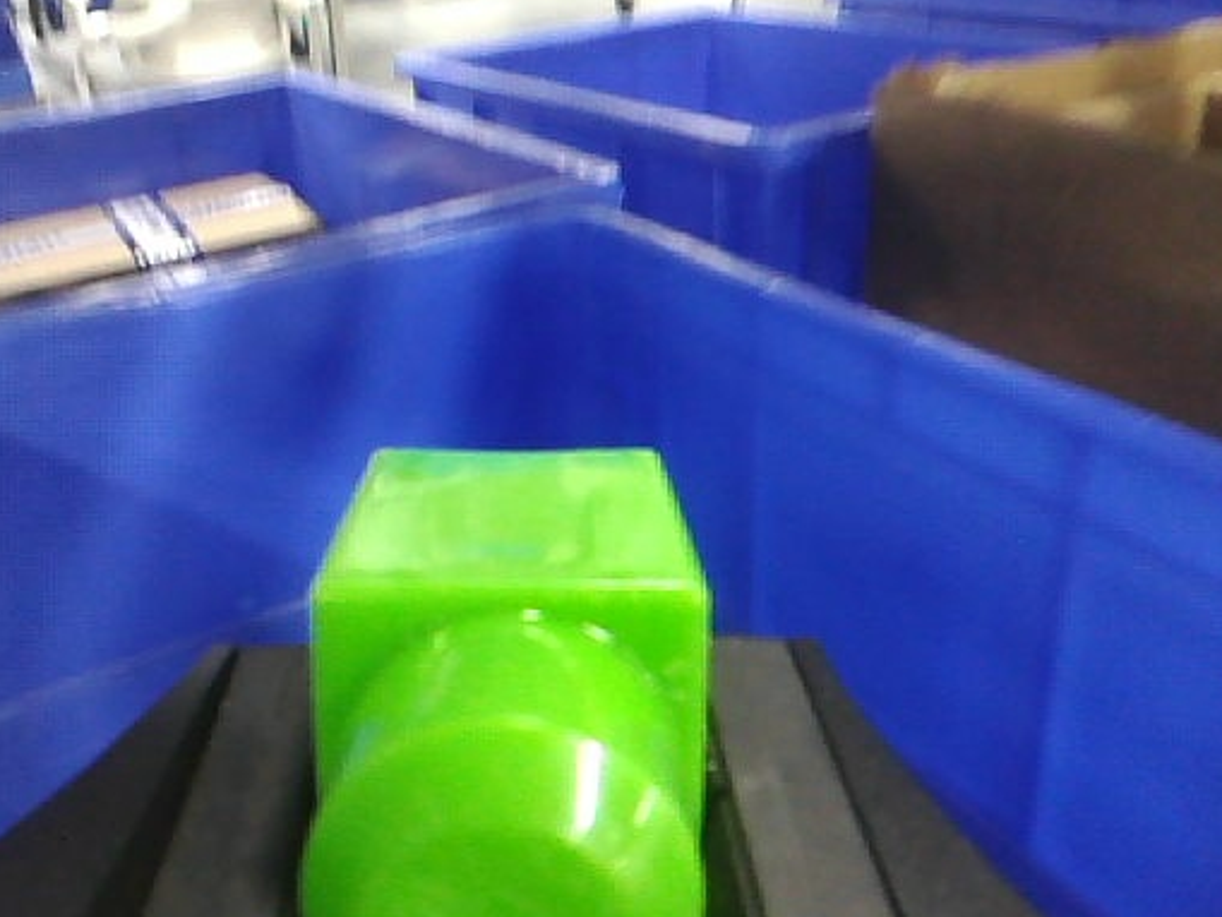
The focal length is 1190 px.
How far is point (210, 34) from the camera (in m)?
2.337
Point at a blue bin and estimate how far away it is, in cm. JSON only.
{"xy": [111, 512], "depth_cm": 48.7}
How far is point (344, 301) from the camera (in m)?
0.512
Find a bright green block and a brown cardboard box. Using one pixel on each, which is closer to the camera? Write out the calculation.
Bright green block: at (507, 656), depth: about 8.9 cm
Brown cardboard box: at (1093, 224), depth: about 52.2 cm
Depths: 8.9 < 52.2
Closer to the camera: bright green block
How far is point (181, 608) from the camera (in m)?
0.515
